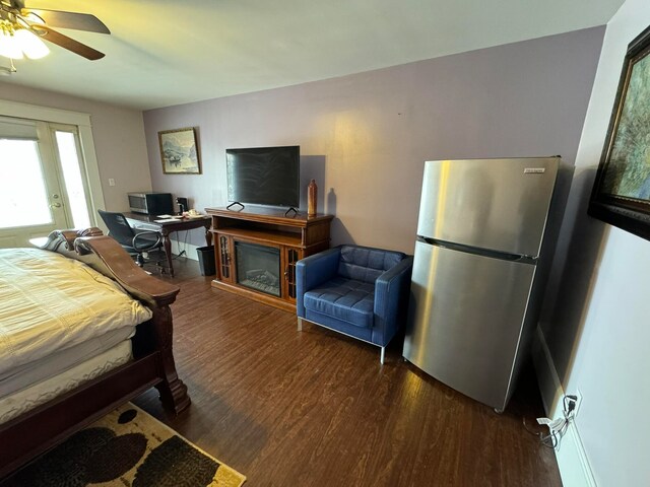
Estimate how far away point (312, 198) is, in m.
2.809
